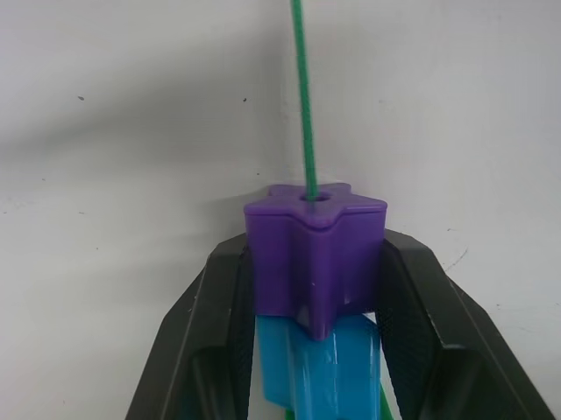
[request] The spot at (169, 52) and the purple star-shaped block at (316, 262): which one is nearer to the camera? Reply in plain English.
[reply] Of the purple star-shaped block at (316, 262) and the spot at (169, 52), the one nearer the lens is the purple star-shaped block at (316, 262).
[request] The blue block at (319, 371) and the spot at (171, 322): which one is nearer to the camera? Reply in plain English.
[reply] Of the spot at (171, 322) and the blue block at (319, 371), the one nearer the lens is the spot at (171, 322).
[request] The spot at (409, 116) and the spot at (439, 317): which one is nearer to the camera? Reply in plain English.
[reply] Of the spot at (439, 317) and the spot at (409, 116), the one nearer the lens is the spot at (439, 317).
[request] The spot at (310, 232) and the spot at (267, 337): which one is nearer to the camera? Reply in plain English.
[reply] Of the spot at (267, 337) and the spot at (310, 232), the one nearer the lens is the spot at (310, 232).
[request] Tell me how far into the scene the spot at (436, 58) sits, measured from the camera. Reply in plain English.
[reply] The camera sees the spot at (436, 58) at a depth of 9.4 centimetres.
[request] Estimate how far the blue block at (319, 371) lies from the purple star-shaped block at (316, 262) in the physical scene. Reply in plain English.
[reply] The straight-line distance between the purple star-shaped block at (316, 262) and the blue block at (319, 371) is 3.2 centimetres.
